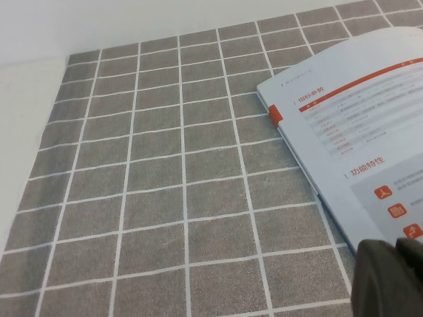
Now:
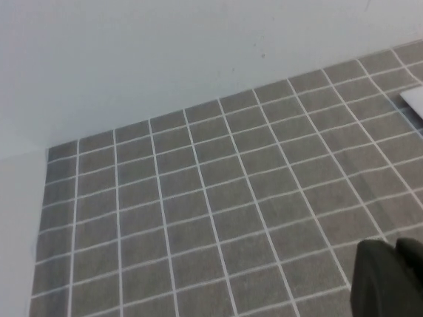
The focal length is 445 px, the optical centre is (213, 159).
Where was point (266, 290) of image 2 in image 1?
[290, 191]
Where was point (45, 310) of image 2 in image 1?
[41, 191]
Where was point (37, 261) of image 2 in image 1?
[40, 149]
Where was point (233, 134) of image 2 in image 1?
[268, 52]
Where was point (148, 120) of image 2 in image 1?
[176, 37]
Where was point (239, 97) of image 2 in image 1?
[279, 21]
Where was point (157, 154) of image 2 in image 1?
[183, 65]
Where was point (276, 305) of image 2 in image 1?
[300, 205]
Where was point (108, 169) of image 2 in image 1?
[129, 75]
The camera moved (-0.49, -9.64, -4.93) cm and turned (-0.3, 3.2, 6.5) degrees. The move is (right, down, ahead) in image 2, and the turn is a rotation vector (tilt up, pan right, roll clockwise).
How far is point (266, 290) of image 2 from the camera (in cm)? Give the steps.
Same point in image 1: (290, 191)
Lens distortion: small
With the camera's turn undone = (290, 191) rotated by (0.3, -3.2, -6.5) degrees = (268, 181)
Parallax in y = 181 − 290 = -109 px
Pixels from centre = 181 − 159 = 22 px
Depth = (focal length × move down − pixels from centre × move ahead) / parallax = (445 × (-9.64) − 22 × (-4.93)) / (-109) = (-4289.8 − (-108.46)) / (-109) = -4181.34 / (-109) = 38.4 cm
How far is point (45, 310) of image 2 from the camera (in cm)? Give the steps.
Same point in image 1: (41, 191)
Lens distortion: small
With the camera's turn undone = (41, 191) rotated by (0.3, -3.2, -6.5) degrees = (17, 211)
Parallax in y = 211 − 310 = -99 px
Pixels from centre = 211 − 159 = 52 px
Depth = (focal length × move down − pixels from centre × move ahead) / parallax = (445 × (-9.64) − 52 × (-4.93)) / (-99) = (-4289.8 − (-256.36)) / (-99) = -4033.44 / (-99) = 40.7 cm
